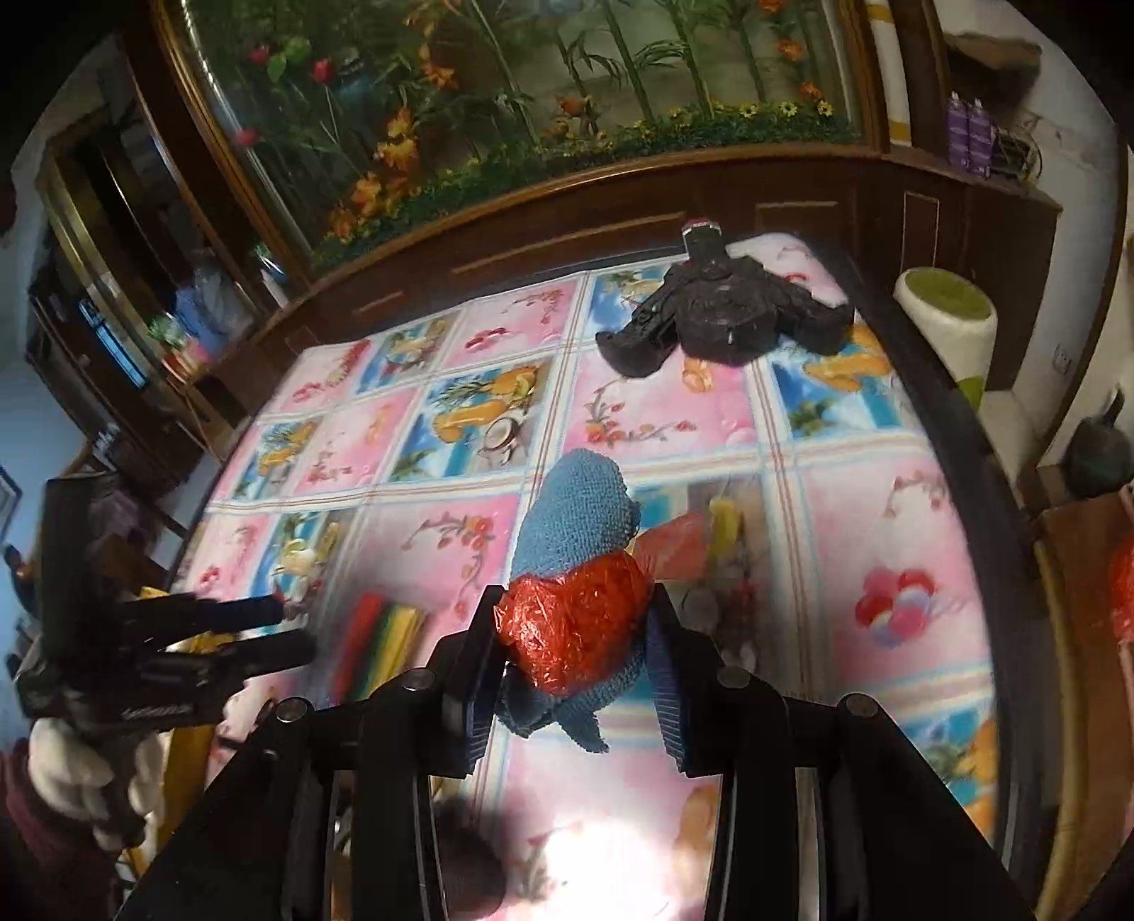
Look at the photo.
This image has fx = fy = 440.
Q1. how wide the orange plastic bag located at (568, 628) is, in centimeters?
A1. 3.4 centimeters

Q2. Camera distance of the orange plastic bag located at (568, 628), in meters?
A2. 0.093 meters

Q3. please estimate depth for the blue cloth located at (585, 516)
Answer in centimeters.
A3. 10.4 centimeters

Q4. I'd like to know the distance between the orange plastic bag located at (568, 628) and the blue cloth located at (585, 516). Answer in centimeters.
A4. 2.7 centimeters

